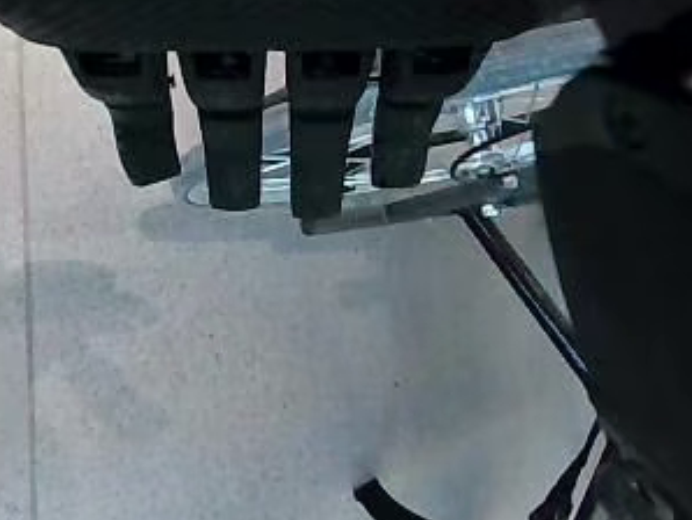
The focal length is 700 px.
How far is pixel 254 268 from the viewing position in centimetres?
68.9

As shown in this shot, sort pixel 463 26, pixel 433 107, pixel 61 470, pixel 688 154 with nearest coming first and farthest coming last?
pixel 688 154
pixel 463 26
pixel 433 107
pixel 61 470

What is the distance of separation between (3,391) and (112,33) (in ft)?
1.80

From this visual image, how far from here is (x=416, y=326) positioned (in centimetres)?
81.6

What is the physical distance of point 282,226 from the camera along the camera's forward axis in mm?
717

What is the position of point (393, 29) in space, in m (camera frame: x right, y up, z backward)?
(0.005, 0.024, -0.076)

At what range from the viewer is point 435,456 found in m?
0.80

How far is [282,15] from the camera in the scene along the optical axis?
7.1 cm

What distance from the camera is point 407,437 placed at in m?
0.78

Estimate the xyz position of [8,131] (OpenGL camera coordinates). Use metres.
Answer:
(-0.279, 0.106, -0.566)

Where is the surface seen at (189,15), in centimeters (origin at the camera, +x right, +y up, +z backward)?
(-1.6, 2.5, -7.1)

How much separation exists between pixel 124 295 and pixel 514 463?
540 mm

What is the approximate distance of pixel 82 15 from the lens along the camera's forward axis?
69 mm

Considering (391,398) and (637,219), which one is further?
(391,398)

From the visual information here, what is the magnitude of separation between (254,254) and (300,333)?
0.311 ft

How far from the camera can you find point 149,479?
606 millimetres

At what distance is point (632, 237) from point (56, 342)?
0.58m

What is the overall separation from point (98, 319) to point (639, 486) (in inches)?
22.70

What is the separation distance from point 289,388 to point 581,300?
644 millimetres

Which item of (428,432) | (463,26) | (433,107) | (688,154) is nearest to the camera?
(688,154)

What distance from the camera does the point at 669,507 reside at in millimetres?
71

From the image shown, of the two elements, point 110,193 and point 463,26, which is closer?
point 463,26
